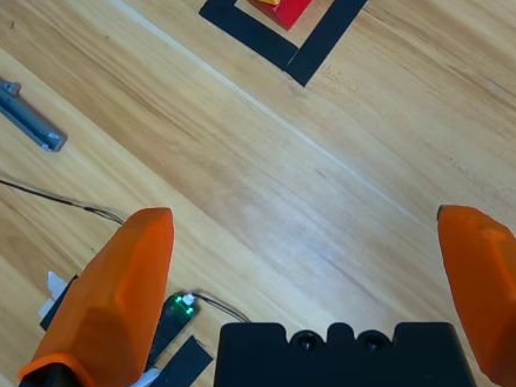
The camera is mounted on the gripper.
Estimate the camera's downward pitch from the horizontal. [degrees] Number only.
74
